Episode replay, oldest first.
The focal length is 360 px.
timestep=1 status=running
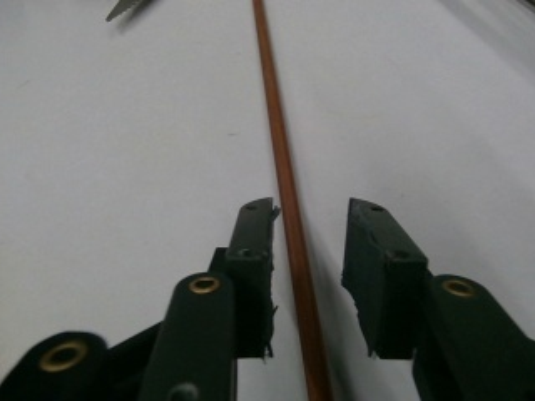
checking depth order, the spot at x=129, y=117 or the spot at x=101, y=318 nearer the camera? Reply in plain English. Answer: I'd say the spot at x=101, y=318.
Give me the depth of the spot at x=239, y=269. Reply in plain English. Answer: It's about 7.1 cm away.
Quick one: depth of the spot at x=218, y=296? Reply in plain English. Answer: Maybe 6.4 cm.
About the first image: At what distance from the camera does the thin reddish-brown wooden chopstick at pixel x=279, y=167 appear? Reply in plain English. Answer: Approximately 14.1 cm.
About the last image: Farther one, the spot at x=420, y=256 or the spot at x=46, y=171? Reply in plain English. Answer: The farther one is the spot at x=46, y=171.
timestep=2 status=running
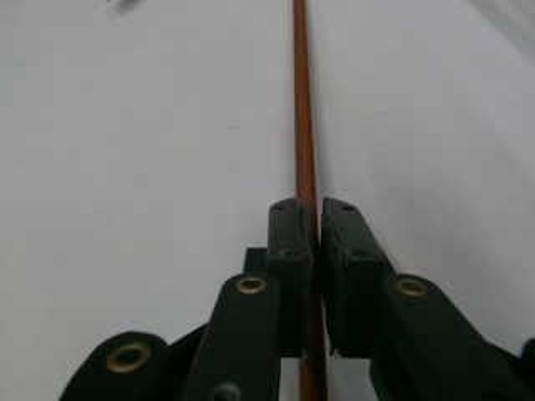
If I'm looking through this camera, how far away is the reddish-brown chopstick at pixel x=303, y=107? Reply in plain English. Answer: Looks like 14.2 cm.
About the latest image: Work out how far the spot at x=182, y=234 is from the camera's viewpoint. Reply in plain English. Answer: Roughly 12.7 cm from the viewpoint.
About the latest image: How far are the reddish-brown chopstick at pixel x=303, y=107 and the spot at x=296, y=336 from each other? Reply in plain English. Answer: Best guess: 9.5 cm.
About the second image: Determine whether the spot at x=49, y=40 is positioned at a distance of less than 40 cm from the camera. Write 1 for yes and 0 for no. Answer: 1
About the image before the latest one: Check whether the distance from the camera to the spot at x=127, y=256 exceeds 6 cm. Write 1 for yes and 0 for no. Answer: 1
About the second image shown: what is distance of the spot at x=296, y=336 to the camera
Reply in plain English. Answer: Roughly 7.2 cm from the viewpoint.
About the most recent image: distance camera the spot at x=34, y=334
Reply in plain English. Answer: The camera is 11.7 cm from the spot at x=34, y=334.
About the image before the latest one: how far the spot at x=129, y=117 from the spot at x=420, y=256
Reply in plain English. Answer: Around 14.1 cm, point to point.
